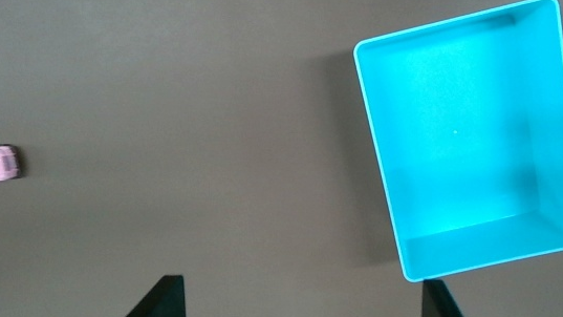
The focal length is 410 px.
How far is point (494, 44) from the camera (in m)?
0.56
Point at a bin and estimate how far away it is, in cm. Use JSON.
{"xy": [468, 139], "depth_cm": 59.1}
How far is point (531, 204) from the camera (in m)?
0.61
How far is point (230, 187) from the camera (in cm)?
61.6
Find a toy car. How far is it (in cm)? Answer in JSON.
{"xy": [7, 163], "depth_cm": 60.2}
